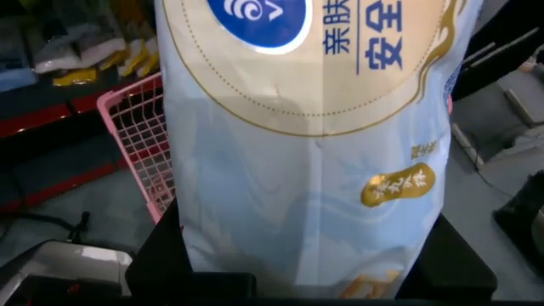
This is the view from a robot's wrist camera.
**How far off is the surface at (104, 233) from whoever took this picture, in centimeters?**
Maybe 107.4cm.

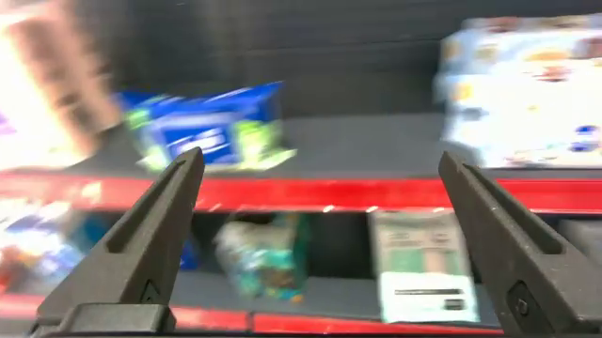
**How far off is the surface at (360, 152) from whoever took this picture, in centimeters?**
Maybe 40.4cm.

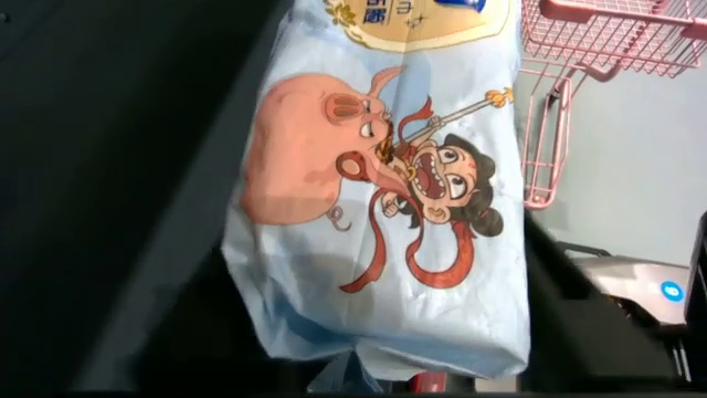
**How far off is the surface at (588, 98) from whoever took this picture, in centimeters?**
Maybe 136.3cm.

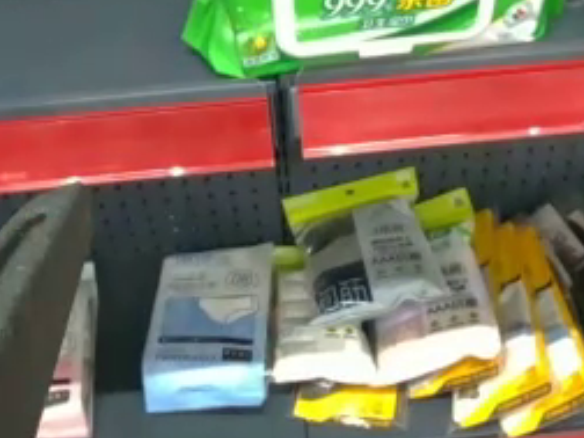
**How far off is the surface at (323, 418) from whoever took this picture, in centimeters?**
Maybe 74.1cm.

